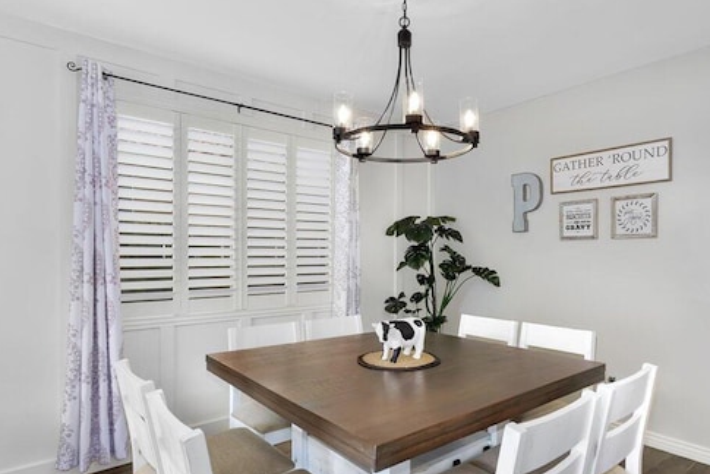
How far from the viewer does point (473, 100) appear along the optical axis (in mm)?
1922

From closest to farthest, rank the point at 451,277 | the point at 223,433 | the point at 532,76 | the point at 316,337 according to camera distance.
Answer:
the point at 223,433 → the point at 316,337 → the point at 532,76 → the point at 451,277

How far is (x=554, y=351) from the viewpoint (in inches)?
89.2

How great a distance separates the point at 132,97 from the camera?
10.1 feet

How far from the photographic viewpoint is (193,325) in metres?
3.26

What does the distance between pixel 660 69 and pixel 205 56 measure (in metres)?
3.20

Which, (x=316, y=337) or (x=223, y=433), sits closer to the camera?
(x=223, y=433)

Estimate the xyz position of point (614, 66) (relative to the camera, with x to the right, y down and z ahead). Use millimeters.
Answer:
(1897, -1242, 3051)

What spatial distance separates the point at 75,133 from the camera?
9.43 feet

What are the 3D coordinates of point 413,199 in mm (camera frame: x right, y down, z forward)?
(640, -392, 4589)

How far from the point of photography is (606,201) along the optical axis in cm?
318

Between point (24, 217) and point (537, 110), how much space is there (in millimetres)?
3778

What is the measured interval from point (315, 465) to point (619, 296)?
2.58m

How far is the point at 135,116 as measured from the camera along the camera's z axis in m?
3.08

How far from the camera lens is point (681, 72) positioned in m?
2.81

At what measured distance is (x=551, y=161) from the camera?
356 cm

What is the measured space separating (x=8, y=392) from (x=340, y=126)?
246cm

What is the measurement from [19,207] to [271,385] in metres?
2.10

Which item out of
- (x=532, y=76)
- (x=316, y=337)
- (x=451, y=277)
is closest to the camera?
(x=316, y=337)

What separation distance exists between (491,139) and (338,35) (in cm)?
192

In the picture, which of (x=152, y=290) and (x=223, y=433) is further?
(x=152, y=290)

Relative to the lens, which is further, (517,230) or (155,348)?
(517,230)

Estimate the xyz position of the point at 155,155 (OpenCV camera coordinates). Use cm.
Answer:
(-135, -55, 314)
